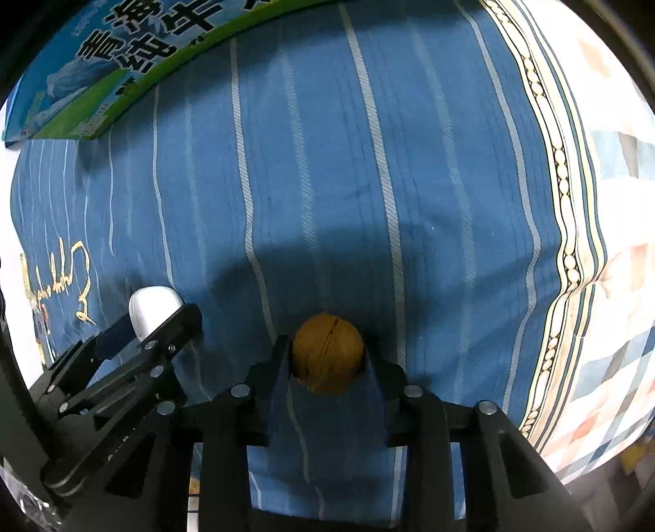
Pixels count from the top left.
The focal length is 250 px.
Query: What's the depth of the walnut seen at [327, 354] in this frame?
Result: 11 centimetres
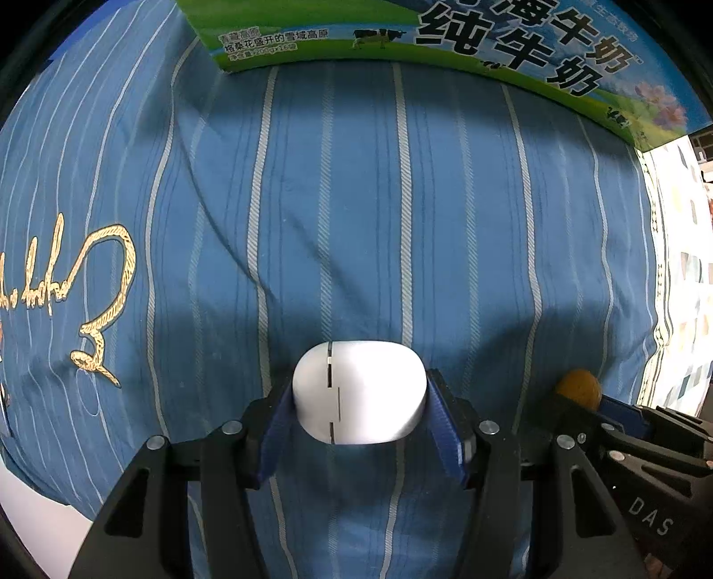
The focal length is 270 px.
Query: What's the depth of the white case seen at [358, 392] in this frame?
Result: 9 centimetres
